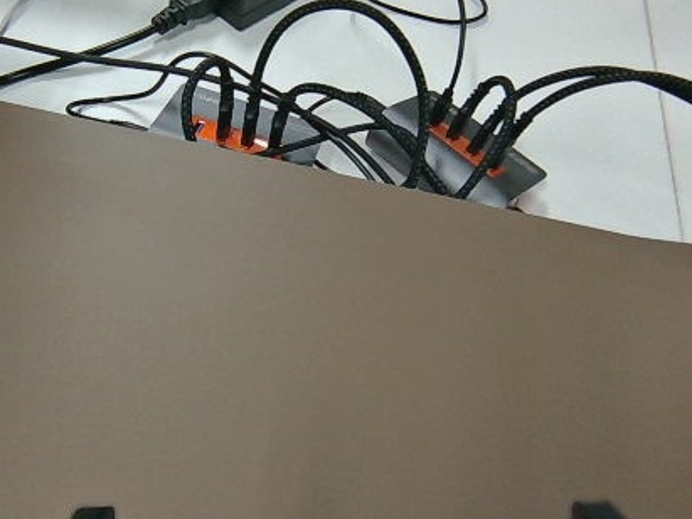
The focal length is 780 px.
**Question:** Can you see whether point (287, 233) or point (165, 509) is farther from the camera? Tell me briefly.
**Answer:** Farther: point (287, 233)

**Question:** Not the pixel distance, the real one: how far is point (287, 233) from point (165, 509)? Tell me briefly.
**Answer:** Just about 13.4 cm.

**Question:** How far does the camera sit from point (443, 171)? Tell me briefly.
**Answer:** Around 45.4 cm.

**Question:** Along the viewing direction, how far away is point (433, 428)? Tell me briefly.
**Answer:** Roughly 31.4 cm from the viewpoint.

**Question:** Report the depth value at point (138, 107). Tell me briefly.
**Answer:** Looks like 46.3 cm.

